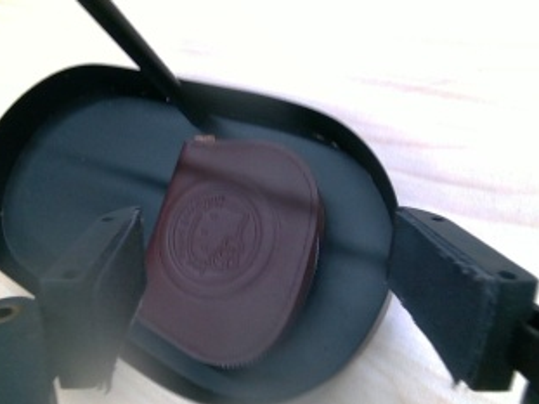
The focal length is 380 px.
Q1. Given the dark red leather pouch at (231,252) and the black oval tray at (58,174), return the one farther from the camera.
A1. black oval tray

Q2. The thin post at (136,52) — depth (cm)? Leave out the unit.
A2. 18.9

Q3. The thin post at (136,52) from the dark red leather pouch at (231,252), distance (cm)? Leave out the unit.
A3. 11.1

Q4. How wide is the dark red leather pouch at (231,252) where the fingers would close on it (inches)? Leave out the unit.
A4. 3.3

